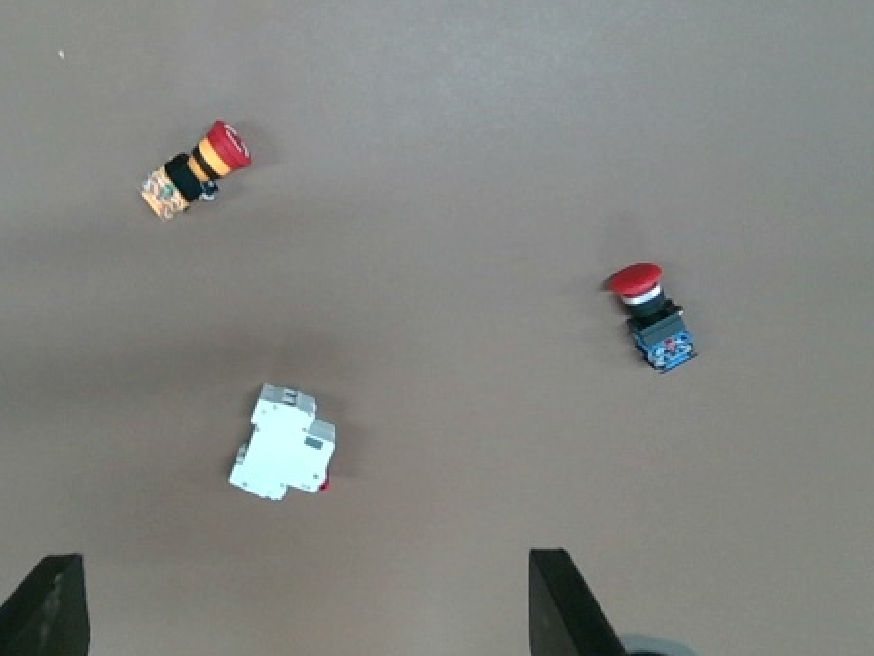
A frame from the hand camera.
* **width of the white breaker (meters):** 0.065
* **viewer distance to the white breaker (meters):** 0.569
